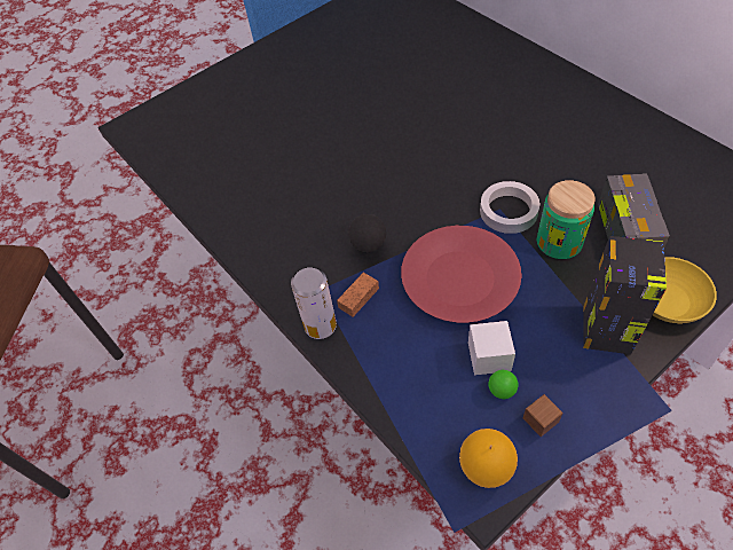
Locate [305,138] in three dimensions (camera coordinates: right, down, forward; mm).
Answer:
(-126, -282, 1317)

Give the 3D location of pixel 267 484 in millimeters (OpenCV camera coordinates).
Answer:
(-238, 503, 1541)

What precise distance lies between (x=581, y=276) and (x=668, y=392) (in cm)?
71.7

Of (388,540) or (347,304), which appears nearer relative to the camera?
(347,304)

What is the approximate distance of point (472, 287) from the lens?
1069 mm

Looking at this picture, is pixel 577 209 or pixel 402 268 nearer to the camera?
pixel 577 209

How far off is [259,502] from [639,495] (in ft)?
2.881

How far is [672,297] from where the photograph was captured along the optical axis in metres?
1.028

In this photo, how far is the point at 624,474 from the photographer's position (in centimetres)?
148.7

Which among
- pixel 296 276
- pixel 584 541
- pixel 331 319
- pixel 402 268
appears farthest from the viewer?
pixel 584 541

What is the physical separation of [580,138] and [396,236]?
0.429 m

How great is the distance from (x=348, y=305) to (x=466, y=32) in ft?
2.604

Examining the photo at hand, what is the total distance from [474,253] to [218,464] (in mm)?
883

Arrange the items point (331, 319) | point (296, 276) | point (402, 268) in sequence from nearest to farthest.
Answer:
point (296, 276) → point (331, 319) → point (402, 268)

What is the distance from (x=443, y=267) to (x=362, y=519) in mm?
704

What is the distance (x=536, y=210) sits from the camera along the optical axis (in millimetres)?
1128

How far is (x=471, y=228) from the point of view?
1.118 metres

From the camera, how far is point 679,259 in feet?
3.371

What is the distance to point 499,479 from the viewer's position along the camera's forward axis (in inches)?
32.96

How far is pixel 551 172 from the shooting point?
3.967ft

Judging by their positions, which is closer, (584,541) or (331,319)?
(331,319)

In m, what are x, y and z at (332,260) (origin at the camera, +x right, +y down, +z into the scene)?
(-0.060, -0.025, 1.129)

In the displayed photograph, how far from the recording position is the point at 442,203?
1186mm
